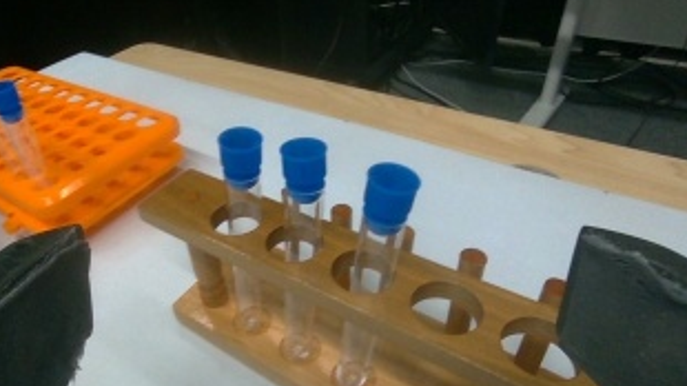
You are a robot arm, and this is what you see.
The object referred to as the blue cap at 302,149 is roughly 2 cm long.
In terms of distance to the camera, between the blue-capped test tube at 393,183 and the orange rack the larger belongs to the orange rack.
The distance from the camera to the blue cap at 302,149 is 17 cm.
